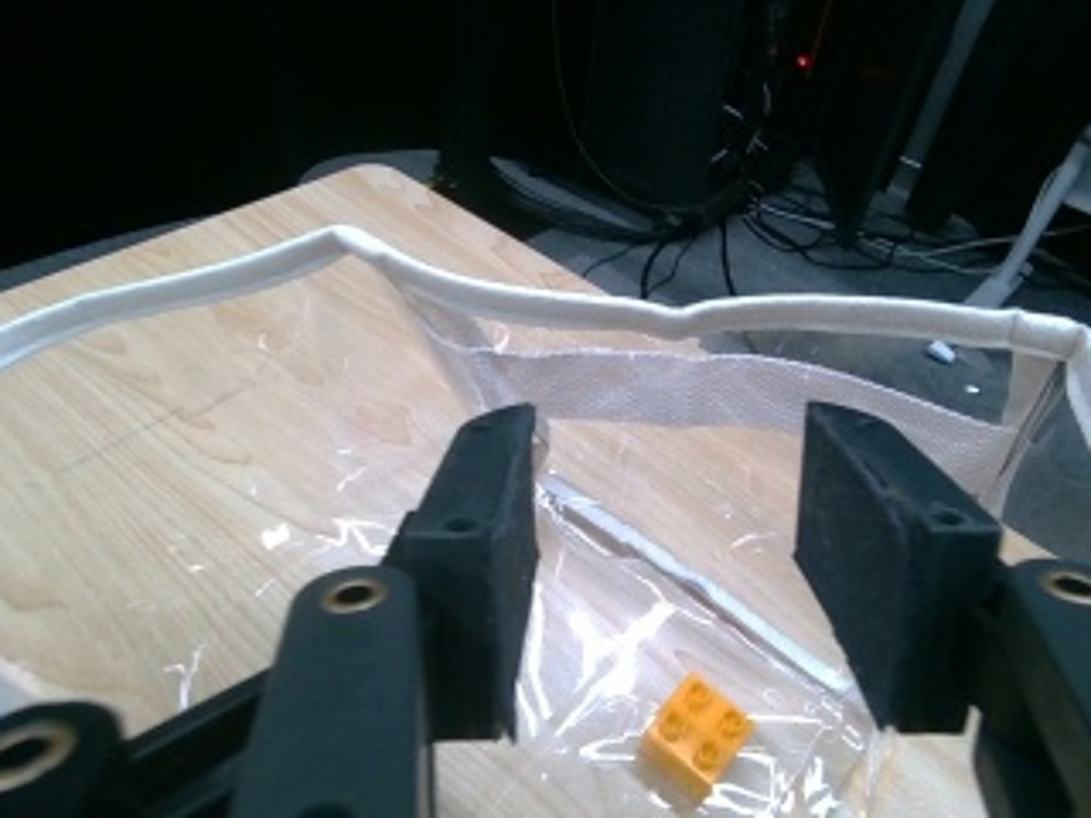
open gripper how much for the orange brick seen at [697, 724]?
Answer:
Just about 3.1 centimetres.
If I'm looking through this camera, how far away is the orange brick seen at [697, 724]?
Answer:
28.3 centimetres from the camera.
